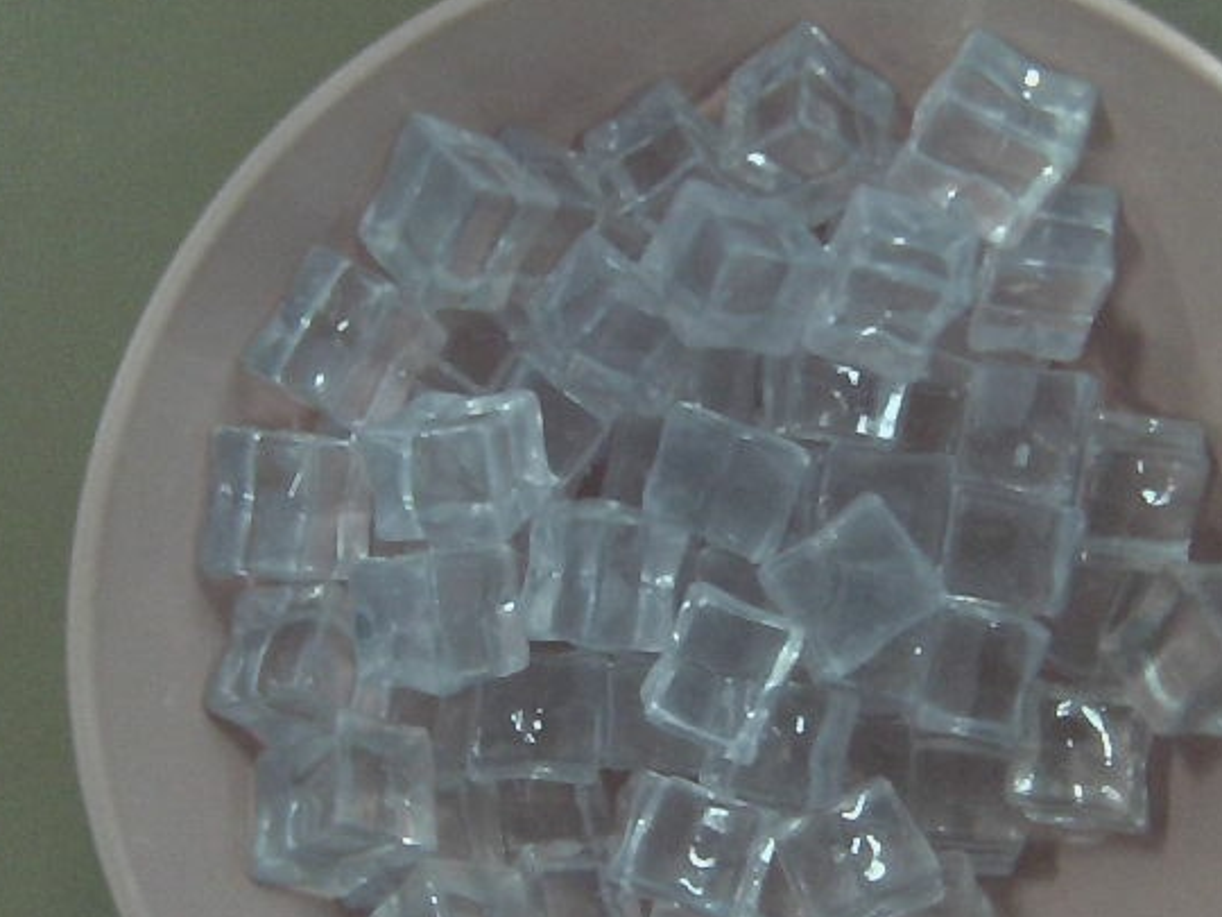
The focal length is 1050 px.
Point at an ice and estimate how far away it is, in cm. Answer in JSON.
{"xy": [603, 560], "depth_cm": 17.4}
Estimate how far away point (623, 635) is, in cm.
17.3
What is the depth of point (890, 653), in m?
0.178
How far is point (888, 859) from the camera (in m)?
0.172
